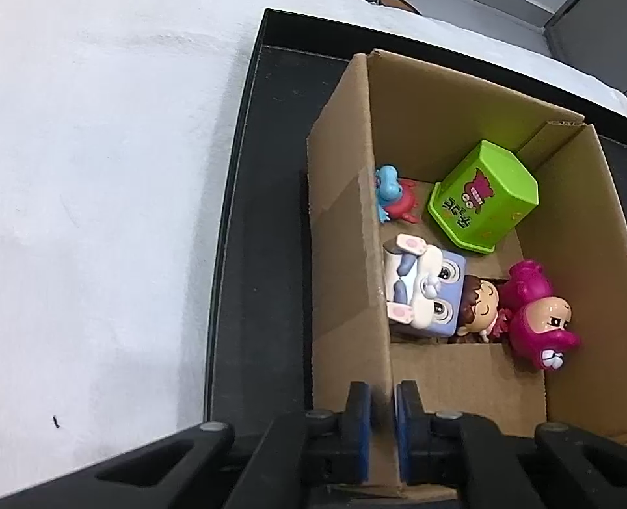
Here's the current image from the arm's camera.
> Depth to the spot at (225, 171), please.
0.292 m
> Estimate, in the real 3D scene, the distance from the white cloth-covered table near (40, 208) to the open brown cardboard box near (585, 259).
0.322 m
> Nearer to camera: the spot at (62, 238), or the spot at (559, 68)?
the spot at (62, 238)
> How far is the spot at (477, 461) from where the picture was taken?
0.076 m
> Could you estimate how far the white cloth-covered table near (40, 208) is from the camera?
0.252 m
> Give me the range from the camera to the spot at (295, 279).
0.274 m
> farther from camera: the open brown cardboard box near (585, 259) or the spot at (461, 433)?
the open brown cardboard box near (585, 259)
